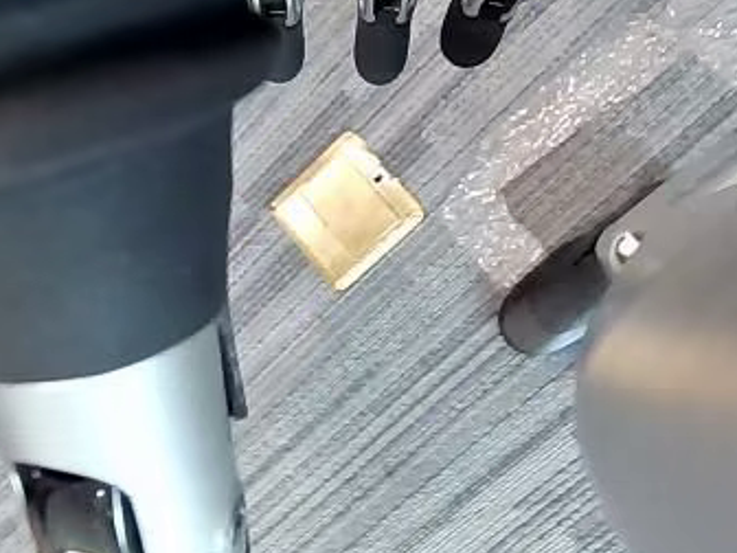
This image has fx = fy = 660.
estimated depth of the brass floor plate at x=347, y=207 (inches):
24
estimated 3D distance, the spot at pixel x=159, y=459 to the brass floor plate at x=347, y=207 (inches):
22
further back: the spot at pixel x=648, y=176 or the spot at pixel x=159, y=459:
spot at pixel x=648, y=176
the spot at pixel x=450, y=457 observed depth (inches):
24
the spot at pixel x=352, y=308 depth (from camera) (inches):
24
camera depth of the spot at pixel x=308, y=424 (inches):
25
depth to the spot at pixel x=437, y=264 (inches):
24
distance the spot at pixel x=352, y=308 to the spot at pixel x=308, y=424 (inches):
5
